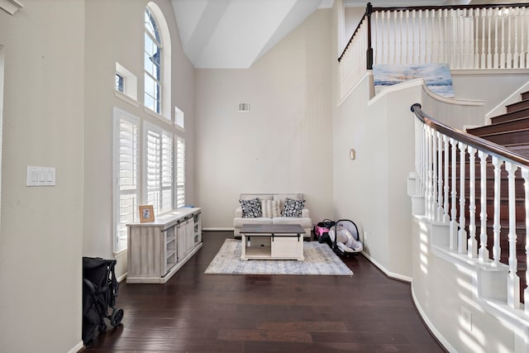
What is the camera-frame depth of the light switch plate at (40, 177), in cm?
155.0
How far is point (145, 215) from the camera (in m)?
3.244
